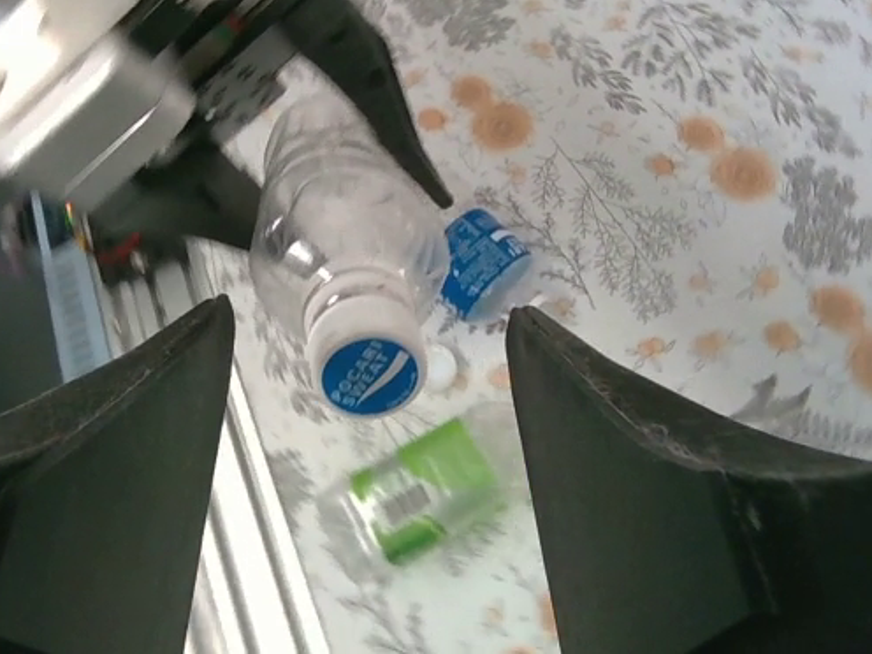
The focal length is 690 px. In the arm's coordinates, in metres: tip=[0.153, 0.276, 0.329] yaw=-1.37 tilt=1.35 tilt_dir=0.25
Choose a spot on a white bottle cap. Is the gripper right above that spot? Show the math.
White bottle cap: pixel (364, 350)
Spot straight below the gripper: (389, 349)
Offset right in the image ≈ -0.006 m
Offset up in the image ≈ 0.000 m
Image right, in the arm's axes = (cos(yaw), sin(yaw)) = (cos(-1.37), sin(-1.37)) = (0.199, -0.980)
Image up, in the arm's axes = (-sin(yaw), cos(yaw)) = (0.980, 0.199)
Move = offset right × image right + offset up × image up = -0.006 × (0.199, -0.980) + 0.000 × (0.980, 0.199) = (-0.001, 0.006) m
Goal = tip + move = (0.153, 0.276) + (-0.001, 0.006) = (0.152, 0.282) m
Distance to move = √((-0.001)² + 0.006²) = 0.006 m
Lined up (within 0.02 m)? 0.006 < 0.02, so yes
